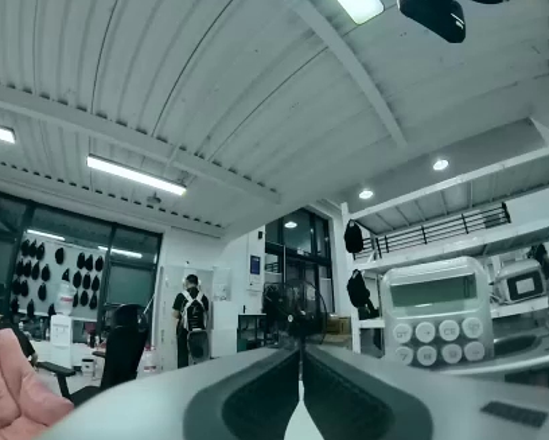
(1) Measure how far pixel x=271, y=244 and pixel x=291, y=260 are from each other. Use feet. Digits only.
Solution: 2.9
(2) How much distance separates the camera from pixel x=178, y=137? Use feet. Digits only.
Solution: 7.2
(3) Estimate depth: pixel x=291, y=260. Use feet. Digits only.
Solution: 20.2
